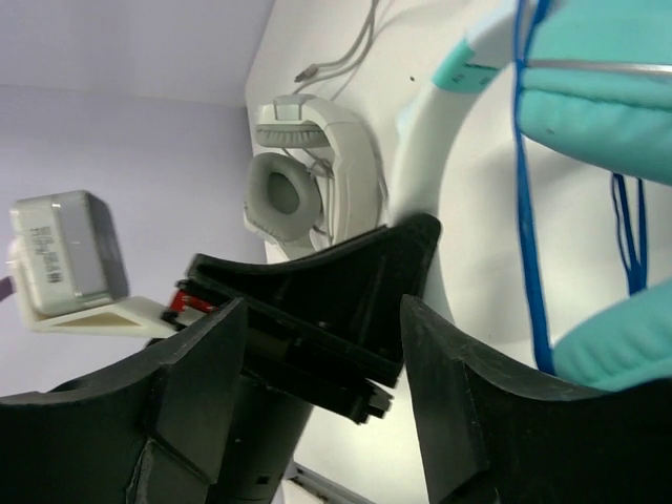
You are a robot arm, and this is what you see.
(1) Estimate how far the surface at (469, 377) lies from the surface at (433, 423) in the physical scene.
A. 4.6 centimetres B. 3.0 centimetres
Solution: B
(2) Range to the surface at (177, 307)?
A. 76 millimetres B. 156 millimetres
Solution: B
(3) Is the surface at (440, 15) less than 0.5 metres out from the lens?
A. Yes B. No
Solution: A
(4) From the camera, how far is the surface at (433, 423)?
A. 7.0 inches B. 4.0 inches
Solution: B
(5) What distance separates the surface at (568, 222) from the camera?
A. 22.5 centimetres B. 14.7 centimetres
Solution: A
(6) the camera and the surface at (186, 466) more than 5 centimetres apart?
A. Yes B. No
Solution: A
